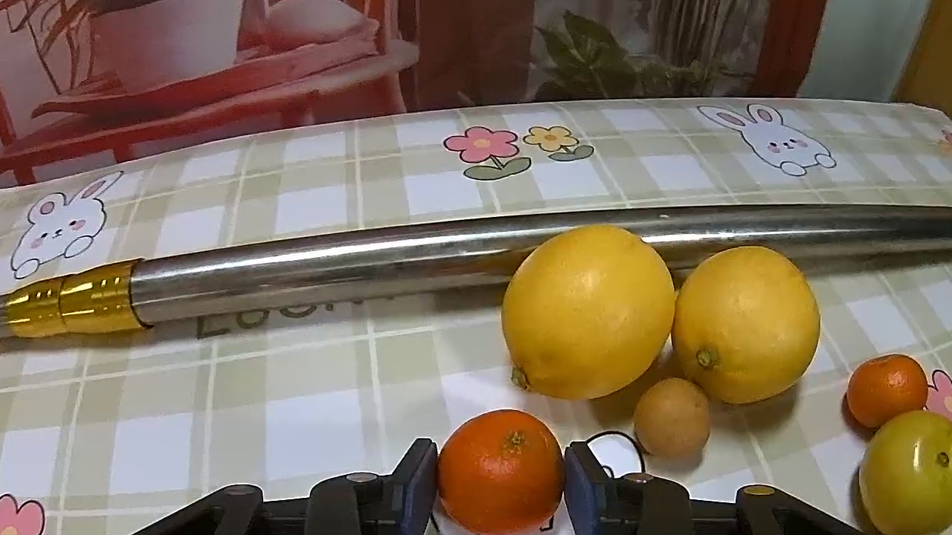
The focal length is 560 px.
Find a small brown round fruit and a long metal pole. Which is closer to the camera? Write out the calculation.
Small brown round fruit: pixel (671, 420), depth ~ 17.3 cm
Long metal pole: pixel (435, 256), depth ~ 20.9 cm
Depths: 17.3 < 20.9
Closer to the camera: small brown round fruit
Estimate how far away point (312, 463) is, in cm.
17.8
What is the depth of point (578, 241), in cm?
17.8
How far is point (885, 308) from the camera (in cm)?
23.5
